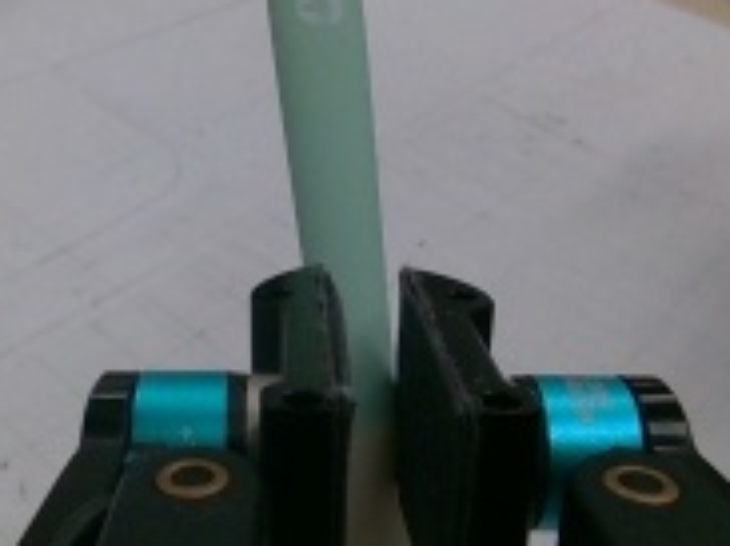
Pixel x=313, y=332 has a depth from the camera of 0.086 m.
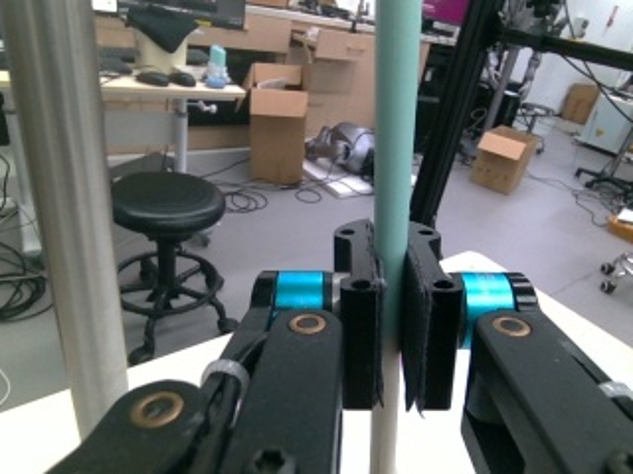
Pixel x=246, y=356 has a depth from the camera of 0.073 m.
